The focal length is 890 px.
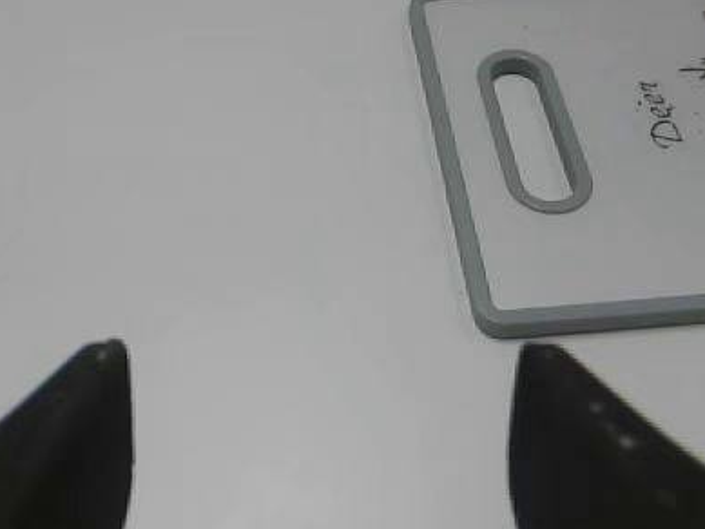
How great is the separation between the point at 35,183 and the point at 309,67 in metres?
0.16

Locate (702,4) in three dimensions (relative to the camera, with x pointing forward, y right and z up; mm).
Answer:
(496, 194, 145)

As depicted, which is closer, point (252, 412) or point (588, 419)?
point (588, 419)

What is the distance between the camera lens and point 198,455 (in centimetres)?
36.2

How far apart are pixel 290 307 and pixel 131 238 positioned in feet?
0.29

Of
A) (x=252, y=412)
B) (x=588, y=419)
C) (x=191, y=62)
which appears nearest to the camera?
(x=588, y=419)

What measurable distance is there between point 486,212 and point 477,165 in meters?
0.03

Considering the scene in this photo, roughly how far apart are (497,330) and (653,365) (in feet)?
0.21

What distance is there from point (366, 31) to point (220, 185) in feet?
0.45

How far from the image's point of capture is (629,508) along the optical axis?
85 mm

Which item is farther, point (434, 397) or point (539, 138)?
point (539, 138)

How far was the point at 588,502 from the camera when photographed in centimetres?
9.6

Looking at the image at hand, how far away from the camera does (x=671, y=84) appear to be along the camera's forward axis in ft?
1.52

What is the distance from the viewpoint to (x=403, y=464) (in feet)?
1.18

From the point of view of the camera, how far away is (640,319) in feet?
1.28

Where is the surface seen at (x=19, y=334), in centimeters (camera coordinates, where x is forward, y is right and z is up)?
(39.5, -14.8, -3.1)

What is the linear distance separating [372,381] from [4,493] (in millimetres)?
301

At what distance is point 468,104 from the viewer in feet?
1.51

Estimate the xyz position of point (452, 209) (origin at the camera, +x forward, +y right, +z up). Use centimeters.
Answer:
(42.5, 4.7, 2.6)

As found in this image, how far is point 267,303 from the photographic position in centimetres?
40.1

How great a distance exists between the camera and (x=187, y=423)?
0.37 meters

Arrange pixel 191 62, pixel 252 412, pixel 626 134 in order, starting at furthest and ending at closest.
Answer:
pixel 191 62
pixel 626 134
pixel 252 412

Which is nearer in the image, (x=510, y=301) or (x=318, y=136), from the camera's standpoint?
(x=510, y=301)
